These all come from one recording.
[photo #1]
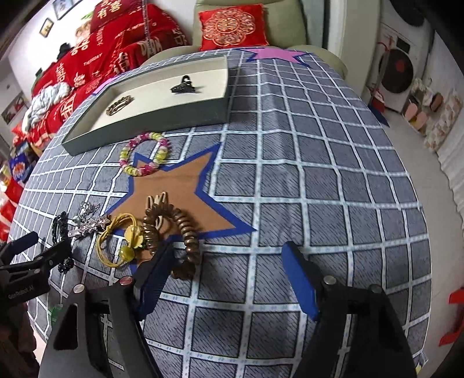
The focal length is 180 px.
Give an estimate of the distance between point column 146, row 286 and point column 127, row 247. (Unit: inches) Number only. 2.9
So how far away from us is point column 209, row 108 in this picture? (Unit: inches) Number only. 7.1
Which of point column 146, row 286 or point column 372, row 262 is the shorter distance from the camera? point column 146, row 286
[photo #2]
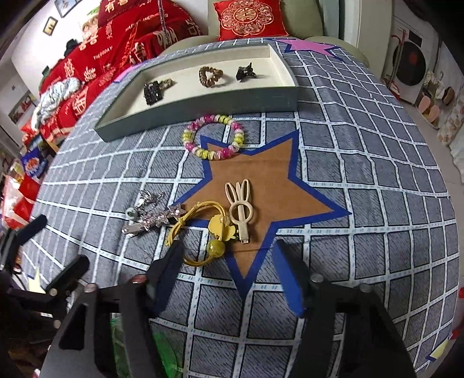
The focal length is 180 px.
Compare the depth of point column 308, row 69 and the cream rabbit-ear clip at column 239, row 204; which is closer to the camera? cream rabbit-ear clip at column 239, row 204
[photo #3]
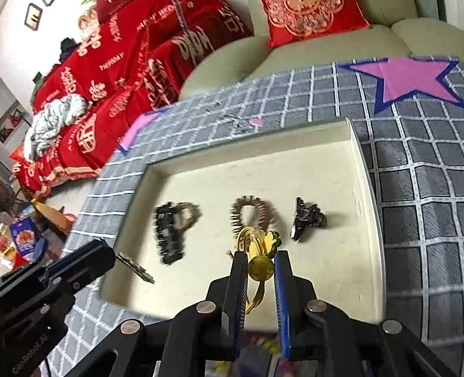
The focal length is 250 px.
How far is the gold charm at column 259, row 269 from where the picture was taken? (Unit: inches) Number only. 4.8
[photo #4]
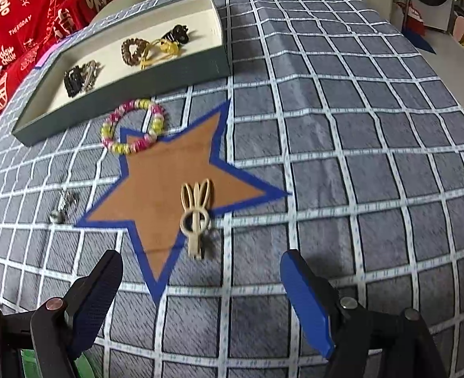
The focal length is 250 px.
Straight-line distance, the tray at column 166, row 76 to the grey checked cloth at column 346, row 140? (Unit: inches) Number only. 6.5
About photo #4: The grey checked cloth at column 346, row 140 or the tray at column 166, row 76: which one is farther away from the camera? tray
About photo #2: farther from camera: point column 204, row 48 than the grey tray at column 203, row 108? yes
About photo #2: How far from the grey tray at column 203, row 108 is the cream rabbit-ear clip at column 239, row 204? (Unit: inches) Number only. 4.9
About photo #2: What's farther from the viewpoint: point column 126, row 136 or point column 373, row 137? point column 126, row 136
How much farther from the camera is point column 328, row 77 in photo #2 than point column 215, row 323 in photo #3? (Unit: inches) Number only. 5.7
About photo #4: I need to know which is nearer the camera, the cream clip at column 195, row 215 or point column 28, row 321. point column 28, row 321
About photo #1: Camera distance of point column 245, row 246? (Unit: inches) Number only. 5.0
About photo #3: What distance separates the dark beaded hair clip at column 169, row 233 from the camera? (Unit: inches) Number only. 11.1
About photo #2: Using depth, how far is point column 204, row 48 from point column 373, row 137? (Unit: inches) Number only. 19.3
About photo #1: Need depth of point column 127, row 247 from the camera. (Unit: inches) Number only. 5.0
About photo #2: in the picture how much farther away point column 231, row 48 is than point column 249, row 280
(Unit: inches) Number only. 5.8
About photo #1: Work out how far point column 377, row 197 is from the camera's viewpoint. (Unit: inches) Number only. 5.2
